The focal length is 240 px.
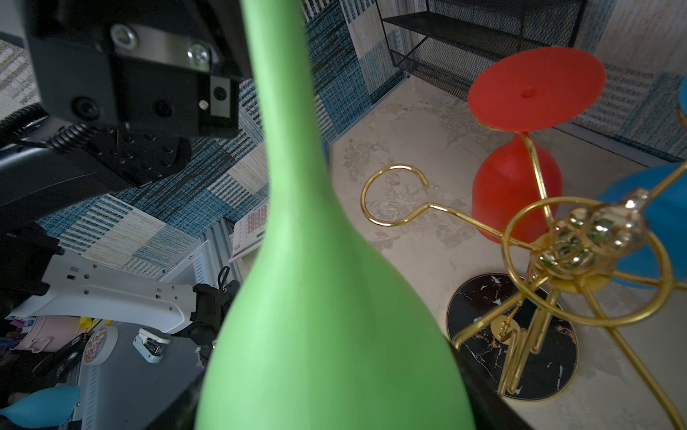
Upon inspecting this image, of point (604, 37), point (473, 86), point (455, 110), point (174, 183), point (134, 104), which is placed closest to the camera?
point (134, 104)

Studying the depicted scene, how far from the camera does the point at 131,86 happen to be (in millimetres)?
94

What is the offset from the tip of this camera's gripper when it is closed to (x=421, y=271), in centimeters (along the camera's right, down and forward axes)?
(15.0, 5.1, 34.7)

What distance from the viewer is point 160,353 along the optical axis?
0.58 m

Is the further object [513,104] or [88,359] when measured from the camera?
[88,359]

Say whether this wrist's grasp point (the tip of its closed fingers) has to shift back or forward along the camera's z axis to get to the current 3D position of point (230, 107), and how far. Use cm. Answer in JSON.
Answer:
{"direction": "forward", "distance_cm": 2.8}

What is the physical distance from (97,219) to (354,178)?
62.1 centimetres

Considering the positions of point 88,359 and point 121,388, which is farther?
point 88,359

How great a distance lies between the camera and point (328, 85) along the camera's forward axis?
0.67m

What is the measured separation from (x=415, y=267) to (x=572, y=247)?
34.4cm

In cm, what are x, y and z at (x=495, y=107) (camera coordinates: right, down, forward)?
(11.3, -7.1, 17.6)

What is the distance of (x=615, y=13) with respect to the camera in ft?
1.13

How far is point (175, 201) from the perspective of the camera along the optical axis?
0.65 m

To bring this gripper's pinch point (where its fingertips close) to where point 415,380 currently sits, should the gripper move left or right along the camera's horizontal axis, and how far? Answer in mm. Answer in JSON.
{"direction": "right", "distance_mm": 20}

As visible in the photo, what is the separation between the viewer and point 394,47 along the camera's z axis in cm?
67.0

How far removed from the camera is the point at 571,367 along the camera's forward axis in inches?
11.82

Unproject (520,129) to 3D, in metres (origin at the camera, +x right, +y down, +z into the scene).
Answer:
(0.118, -0.050, 0.157)

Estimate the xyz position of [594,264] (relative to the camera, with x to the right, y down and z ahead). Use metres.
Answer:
(0.122, 0.023, 0.115)

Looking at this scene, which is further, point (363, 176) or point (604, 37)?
point (363, 176)

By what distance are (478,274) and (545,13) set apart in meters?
0.41

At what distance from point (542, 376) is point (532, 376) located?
0.01 m

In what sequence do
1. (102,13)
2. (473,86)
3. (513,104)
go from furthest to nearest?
(473,86) → (513,104) → (102,13)

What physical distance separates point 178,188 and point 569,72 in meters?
0.74

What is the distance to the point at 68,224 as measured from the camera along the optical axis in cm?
54.8

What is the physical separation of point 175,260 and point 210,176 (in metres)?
0.29

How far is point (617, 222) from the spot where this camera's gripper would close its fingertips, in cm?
12.2

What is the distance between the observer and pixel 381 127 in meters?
0.65
